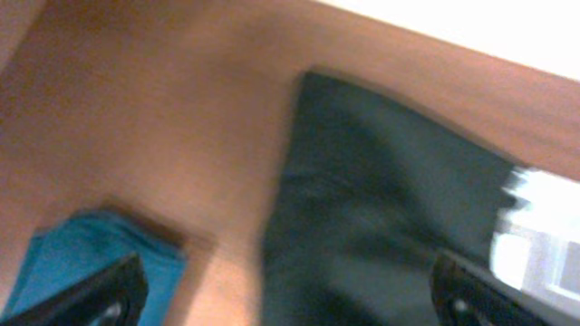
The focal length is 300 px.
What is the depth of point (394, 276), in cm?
36.7
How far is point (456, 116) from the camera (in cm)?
41.4
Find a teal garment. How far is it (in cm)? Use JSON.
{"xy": [73, 250], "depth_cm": 35.5}
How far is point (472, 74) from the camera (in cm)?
42.6
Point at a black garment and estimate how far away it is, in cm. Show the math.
Pixel: (391, 195)
Edges: (278, 196), (489, 248)
Size in the image = √((489 − 278)² + (248 − 196)²) = 217 px
Real size ≈ 28.0 cm
Distance = focal length × real size / size in the image = 300 × 28.0 / 217 = 38.7 cm
